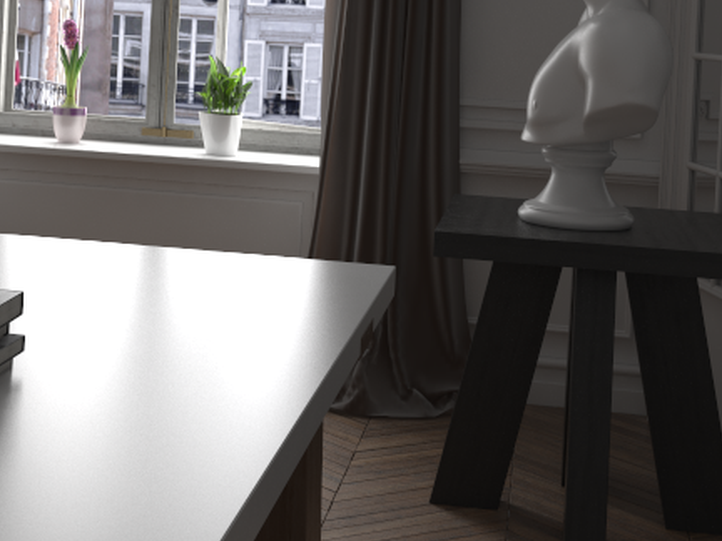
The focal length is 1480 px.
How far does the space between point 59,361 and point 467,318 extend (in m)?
2.94

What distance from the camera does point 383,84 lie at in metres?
4.81

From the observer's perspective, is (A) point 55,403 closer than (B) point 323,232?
Yes

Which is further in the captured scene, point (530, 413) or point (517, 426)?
point (530, 413)

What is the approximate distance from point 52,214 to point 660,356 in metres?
2.56

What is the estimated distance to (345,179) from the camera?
4.87m

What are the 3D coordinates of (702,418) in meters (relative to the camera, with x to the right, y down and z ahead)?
(0.85, 0.36, 3.85)

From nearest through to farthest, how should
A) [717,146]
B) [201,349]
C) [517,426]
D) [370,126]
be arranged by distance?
1. [201,349]
2. [517,426]
3. [717,146]
4. [370,126]

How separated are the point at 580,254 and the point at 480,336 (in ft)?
1.61

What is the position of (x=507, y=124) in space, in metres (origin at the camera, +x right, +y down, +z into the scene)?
(0.48, -0.48, 4.88)

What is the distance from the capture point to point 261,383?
2.05 metres

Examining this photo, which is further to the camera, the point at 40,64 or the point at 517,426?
the point at 40,64

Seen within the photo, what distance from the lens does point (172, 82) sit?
5.69 meters

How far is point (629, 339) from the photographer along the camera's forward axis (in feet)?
16.3

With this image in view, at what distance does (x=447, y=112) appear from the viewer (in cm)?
480

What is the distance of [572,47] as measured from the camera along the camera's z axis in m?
3.57

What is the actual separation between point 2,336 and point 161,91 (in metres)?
3.79

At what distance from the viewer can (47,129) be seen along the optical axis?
5.78 meters

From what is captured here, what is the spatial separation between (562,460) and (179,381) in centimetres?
233

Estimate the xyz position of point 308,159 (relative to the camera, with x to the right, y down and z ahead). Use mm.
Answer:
(-195, -410, 5508)

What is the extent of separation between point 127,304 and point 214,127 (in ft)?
9.85

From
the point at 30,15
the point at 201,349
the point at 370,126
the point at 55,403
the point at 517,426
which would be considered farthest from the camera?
the point at 30,15

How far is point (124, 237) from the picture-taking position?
216 inches
